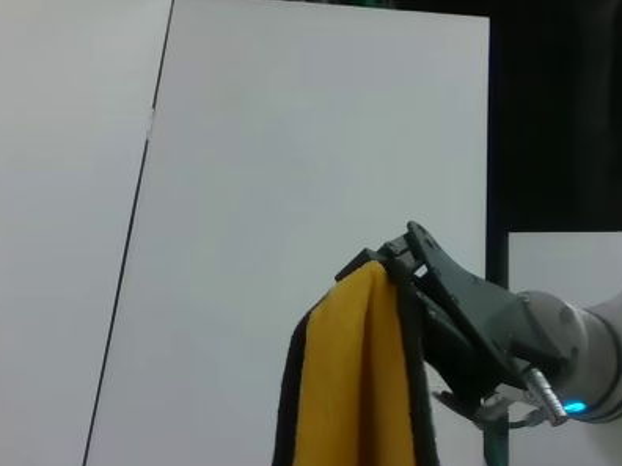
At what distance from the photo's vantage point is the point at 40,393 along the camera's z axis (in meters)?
0.861

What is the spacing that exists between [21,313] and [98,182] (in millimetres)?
199

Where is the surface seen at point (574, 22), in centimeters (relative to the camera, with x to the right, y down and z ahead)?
(96.5, -77.4, 360.8)

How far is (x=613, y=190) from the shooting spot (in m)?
4.865

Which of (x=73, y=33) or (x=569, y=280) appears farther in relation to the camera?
(x=569, y=280)

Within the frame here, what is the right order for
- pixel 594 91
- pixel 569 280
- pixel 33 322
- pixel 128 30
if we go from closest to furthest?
pixel 33 322, pixel 128 30, pixel 569 280, pixel 594 91

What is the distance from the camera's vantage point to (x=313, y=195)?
107.6cm

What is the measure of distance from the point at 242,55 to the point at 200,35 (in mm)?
61

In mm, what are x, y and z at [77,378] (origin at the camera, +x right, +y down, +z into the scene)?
(-228, 143, 926)

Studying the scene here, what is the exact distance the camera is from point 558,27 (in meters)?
3.741

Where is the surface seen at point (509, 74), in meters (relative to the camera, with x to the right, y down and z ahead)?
(0.833, -0.666, 4.094)

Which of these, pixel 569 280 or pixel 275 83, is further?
pixel 569 280

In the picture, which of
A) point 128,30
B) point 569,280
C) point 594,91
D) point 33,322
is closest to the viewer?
point 33,322

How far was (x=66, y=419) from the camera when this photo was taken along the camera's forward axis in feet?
2.972

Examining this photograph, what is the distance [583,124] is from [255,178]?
11.140 ft

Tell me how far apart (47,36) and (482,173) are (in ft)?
1.610

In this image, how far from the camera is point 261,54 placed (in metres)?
1.166

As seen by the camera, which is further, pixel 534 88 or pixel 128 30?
pixel 534 88

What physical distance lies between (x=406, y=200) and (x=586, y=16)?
246.7cm

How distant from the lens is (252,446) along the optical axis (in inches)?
37.14

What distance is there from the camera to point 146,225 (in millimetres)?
1055

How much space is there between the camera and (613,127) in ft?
14.868

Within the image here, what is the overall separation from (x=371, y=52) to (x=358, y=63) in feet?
0.074
